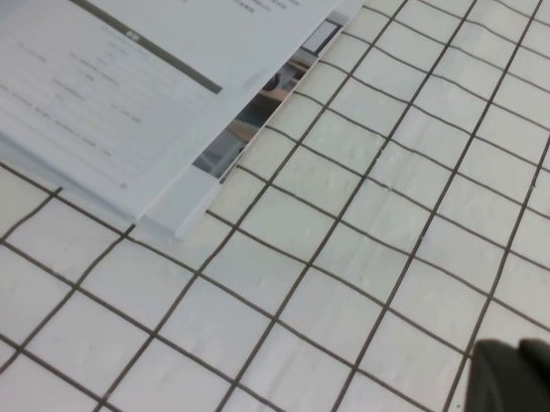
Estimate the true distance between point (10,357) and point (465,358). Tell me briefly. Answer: Around 8.8 in, point to point.
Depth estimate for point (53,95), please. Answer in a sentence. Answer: I'd say 14.1 in.
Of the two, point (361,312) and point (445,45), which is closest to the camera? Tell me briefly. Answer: Closer: point (361,312)
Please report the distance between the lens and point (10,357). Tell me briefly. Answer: Roughly 11.1 in.
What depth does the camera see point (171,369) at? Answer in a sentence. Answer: The depth is 11.3 in.
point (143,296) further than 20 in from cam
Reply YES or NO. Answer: NO.
